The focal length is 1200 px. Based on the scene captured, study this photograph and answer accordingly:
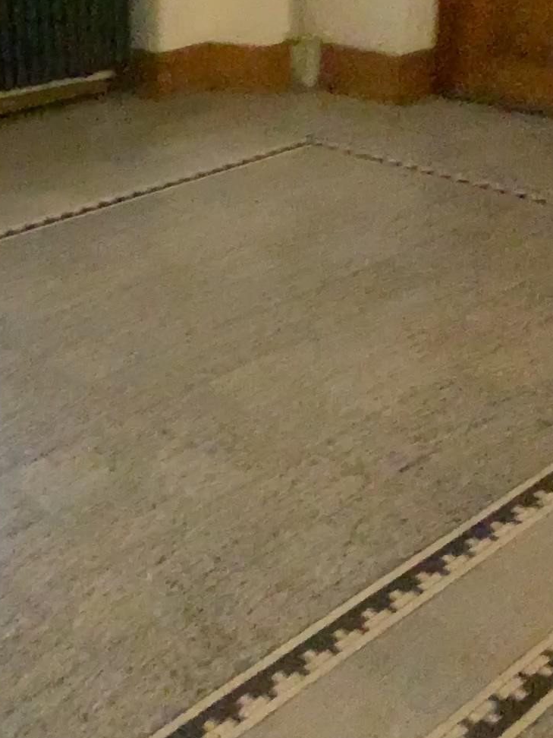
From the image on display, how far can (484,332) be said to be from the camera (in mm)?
3384

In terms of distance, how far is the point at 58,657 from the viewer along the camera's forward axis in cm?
214

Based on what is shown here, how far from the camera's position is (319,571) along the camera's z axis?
240 cm

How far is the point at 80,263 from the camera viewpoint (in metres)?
3.76

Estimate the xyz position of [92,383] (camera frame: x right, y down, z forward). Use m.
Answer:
(-0.47, 0.04, 3.06)

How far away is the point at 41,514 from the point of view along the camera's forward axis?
99.9 inches

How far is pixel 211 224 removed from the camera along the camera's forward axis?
4.10m

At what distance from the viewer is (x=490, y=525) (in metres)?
2.54

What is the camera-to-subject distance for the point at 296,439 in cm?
285

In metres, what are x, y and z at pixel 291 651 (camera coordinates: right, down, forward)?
(0.02, 0.49, 2.18)

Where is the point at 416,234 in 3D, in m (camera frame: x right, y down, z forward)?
(0.47, -0.45, 4.05)

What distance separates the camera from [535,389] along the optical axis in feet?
10.2
